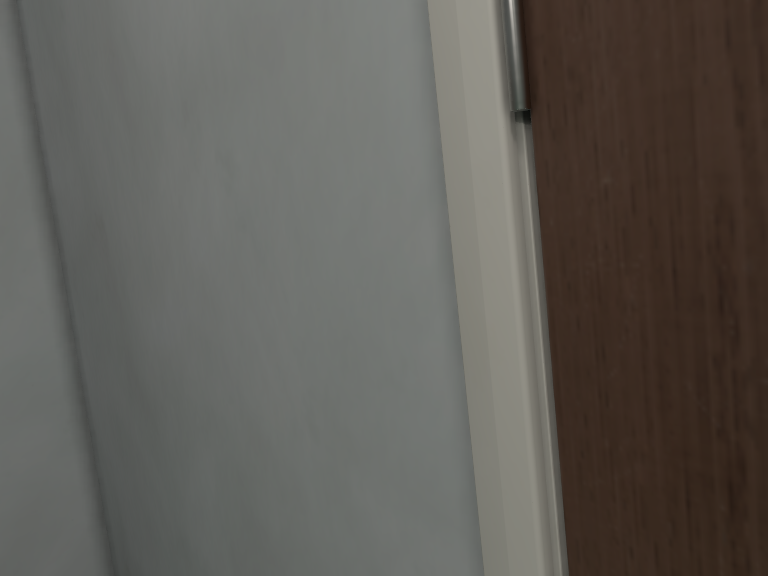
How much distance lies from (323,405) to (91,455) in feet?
3.87

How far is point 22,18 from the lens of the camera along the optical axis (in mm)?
1475

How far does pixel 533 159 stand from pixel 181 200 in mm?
572

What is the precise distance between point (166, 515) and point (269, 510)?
460 mm

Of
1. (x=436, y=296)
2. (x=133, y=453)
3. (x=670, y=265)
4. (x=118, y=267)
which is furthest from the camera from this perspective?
(x=133, y=453)

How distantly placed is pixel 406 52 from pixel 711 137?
8.70 inches

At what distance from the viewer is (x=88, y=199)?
1262 millimetres

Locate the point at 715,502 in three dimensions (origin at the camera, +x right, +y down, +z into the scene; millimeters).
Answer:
(155, 101, 338)

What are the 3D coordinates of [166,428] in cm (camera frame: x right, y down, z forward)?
(-32.9, 21.3, 109.2)

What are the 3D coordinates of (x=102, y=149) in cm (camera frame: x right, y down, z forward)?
(-44.1, -21.7, 113.0)

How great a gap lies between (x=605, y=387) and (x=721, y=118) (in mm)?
148

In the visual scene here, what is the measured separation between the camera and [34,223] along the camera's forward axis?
5.044ft

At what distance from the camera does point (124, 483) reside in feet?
4.62

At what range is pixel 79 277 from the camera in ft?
4.71

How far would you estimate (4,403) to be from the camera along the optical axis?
4.991 feet

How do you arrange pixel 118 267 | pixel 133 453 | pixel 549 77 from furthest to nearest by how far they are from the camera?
pixel 133 453 > pixel 118 267 > pixel 549 77

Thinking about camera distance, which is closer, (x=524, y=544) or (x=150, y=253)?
(x=524, y=544)

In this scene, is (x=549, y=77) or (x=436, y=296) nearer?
(x=549, y=77)

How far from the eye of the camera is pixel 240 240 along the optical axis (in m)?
0.74

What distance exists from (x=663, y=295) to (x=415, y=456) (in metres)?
0.26

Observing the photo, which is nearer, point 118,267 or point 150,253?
point 150,253

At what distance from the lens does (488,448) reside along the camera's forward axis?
0.44 metres

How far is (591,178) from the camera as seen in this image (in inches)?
14.42
